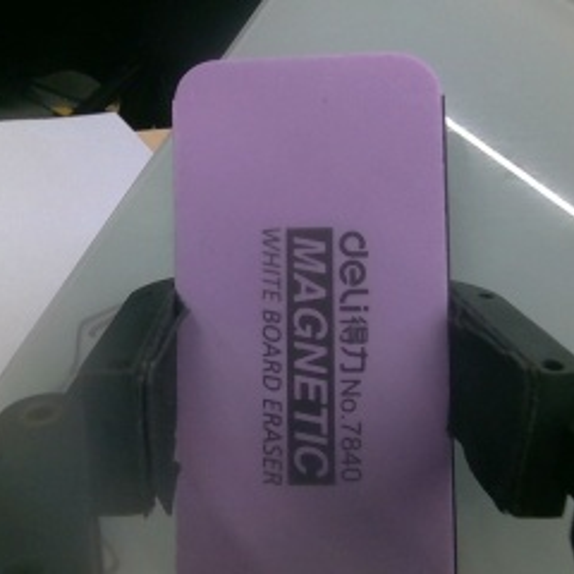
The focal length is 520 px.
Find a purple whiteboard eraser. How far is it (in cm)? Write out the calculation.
Position in the image: (314, 496)
Edge pixels: (188, 315), (446, 314)
Size in pixels = sqrt((446 - 188)^2 + (315 - 314)^2) = 258 px
Actual size: about 4.1 cm
Depth = focal length * actual size / size in pixels = 520 * 4.1 / 258 = 8.3 cm
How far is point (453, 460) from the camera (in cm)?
7.9
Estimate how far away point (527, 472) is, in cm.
6.7
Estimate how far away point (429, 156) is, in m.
0.081
